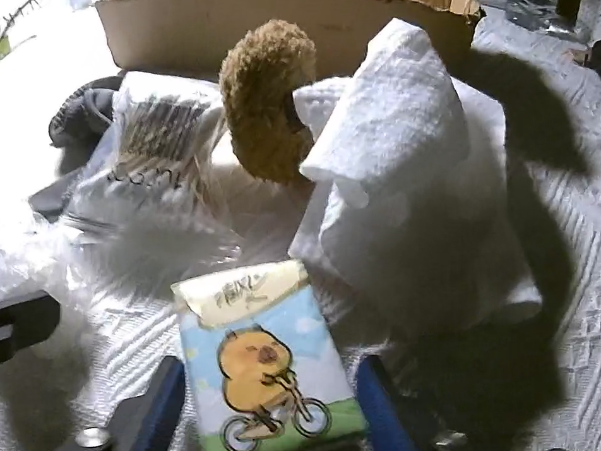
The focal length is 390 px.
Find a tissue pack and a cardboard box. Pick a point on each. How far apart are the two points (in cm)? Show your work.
Tissue pack: at (267, 379), depth ≈ 10.5 cm
Cardboard box: at (179, 17), depth ≈ 21.6 cm
Difference across the image ≈ 20.3 cm
Depth difference = 21.6 - 10.5 = 11.1 cm
Distance = √(difference across the image² + depth difference²) = √(20.3² + 11.1²) = 23.1 cm
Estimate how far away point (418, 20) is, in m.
0.17
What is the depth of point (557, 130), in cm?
20.5
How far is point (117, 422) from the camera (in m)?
0.08
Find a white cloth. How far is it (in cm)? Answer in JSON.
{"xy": [407, 211], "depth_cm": 11.4}
